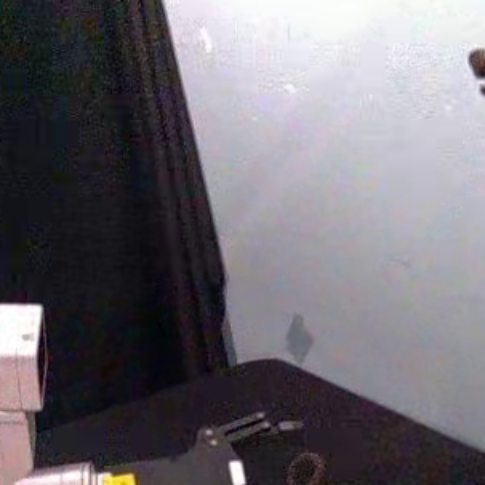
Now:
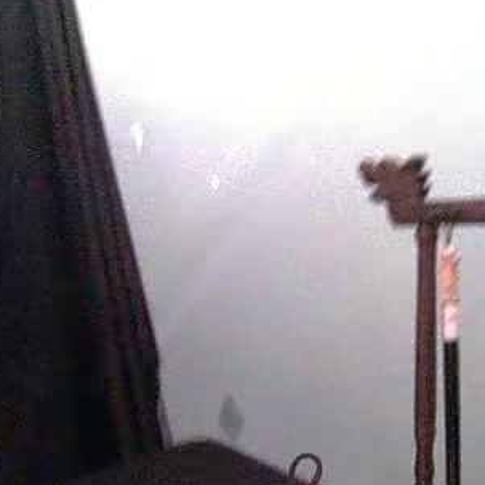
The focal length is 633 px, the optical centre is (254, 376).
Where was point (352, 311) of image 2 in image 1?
[436, 225]
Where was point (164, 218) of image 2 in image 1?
[233, 129]
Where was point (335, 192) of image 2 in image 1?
[424, 95]
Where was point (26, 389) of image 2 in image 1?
[94, 307]
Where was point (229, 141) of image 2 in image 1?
[307, 42]
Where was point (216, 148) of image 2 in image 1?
[293, 49]
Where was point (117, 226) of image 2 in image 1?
[184, 139]
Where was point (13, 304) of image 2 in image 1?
[81, 221]
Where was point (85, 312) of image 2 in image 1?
[151, 230]
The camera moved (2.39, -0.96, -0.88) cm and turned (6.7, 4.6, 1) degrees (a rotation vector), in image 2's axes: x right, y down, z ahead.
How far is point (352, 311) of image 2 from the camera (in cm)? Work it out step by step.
Same point in image 1: (436, 225)
Lens distortion: small
Corrected for the turn = (436, 225) rotated by (-6.7, -4.6, -1) degrees = (377, 301)
Shift in x = 377 - 352 = 25 px
Pixels from centre = 377 - 254 = 123 px
Depth = (focal length * move right - pixels from centre * move ahead) / shift = (633 * 2.39 - 123 * (-0.88)) / 25 = (1512.87 - (-108.24)) / 25 = 1621.11 / 25 = 64.8 cm
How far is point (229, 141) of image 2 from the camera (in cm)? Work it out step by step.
Same point in image 1: (307, 42)
Lens distortion: small
Corrected for the turn = (307, 42) rotated by (-6.7, -4.6, -1) degrees = (250, 132)
Shift in x = 250 - 229 = 21 px
Pixels from centre = 250 - 254 = -4 px
Depth = (focal length * move right - pixels from centre * move ahead) / shift = (633 * 2.39 - (-4) * (-0.88)) / 21 = (1512.87 - 3.52) / 21 = 1509.35 / 21 = 71.9 cm
